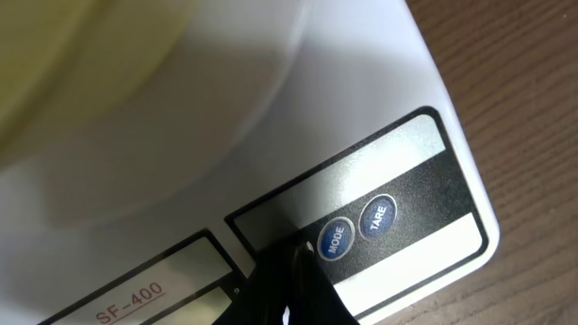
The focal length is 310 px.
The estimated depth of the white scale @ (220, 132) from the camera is 7.4 centimetres.
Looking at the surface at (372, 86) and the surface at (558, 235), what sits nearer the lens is the surface at (372, 86).
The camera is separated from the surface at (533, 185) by 11.3 centimetres.
